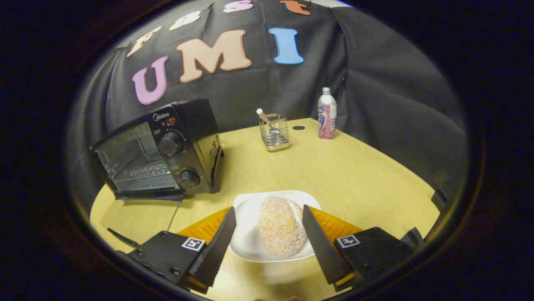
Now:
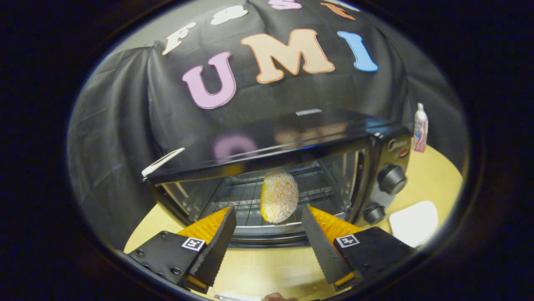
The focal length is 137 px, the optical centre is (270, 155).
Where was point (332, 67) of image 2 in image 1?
[248, 63]
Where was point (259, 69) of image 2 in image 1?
[183, 70]
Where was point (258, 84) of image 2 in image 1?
[181, 82]
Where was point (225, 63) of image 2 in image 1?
[162, 66]
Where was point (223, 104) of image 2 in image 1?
[156, 100]
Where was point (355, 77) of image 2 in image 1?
[272, 70]
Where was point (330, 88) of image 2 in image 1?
[241, 82]
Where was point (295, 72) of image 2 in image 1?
[212, 70]
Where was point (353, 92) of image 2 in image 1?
[266, 85]
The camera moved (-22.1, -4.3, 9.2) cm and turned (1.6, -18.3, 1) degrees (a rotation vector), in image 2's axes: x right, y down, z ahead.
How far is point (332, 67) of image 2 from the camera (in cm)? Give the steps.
In image 1: (248, 63)
Lens distortion: too large to triangulate
Depth ≈ 42.8 cm
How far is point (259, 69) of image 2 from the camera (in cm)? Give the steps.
In image 1: (183, 70)
Lens distortion: too large to triangulate
Depth ≈ 46.7 cm
